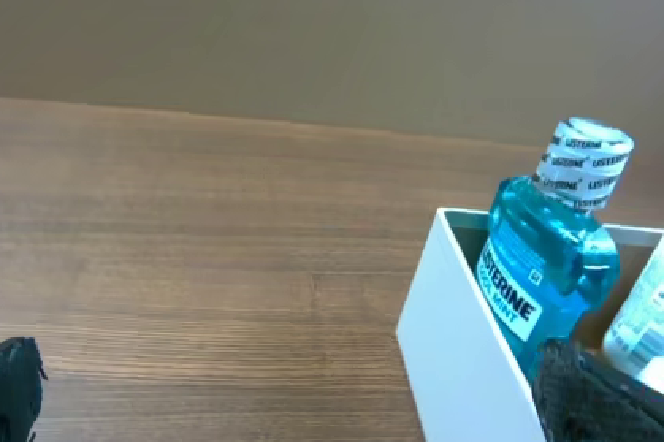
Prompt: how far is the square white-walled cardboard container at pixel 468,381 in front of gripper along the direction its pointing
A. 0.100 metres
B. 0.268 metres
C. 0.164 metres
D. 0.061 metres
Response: A

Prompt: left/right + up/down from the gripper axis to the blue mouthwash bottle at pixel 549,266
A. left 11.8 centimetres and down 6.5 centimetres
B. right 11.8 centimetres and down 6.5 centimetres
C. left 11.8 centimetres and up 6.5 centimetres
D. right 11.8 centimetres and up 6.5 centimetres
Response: B

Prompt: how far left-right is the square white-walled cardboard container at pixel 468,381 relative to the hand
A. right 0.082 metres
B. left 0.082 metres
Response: A

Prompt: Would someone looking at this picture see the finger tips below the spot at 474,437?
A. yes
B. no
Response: B

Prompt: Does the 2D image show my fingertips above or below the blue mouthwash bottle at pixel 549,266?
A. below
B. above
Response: A

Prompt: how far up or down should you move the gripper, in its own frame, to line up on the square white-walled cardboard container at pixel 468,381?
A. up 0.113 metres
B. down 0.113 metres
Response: B

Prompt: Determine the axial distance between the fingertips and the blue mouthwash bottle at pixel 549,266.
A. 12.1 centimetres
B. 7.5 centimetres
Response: A

